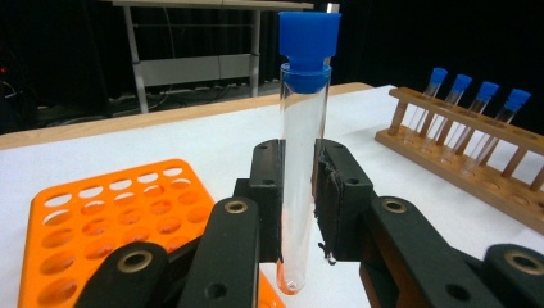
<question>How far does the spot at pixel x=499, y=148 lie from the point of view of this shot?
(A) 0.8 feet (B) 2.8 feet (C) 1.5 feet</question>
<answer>(C) 1.5 feet</answer>
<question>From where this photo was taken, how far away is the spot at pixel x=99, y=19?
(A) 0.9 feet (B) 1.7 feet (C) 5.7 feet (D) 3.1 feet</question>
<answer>(C) 5.7 feet</answer>
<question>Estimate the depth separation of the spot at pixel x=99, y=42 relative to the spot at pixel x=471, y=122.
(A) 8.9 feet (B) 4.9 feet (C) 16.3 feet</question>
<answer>(B) 4.9 feet</answer>
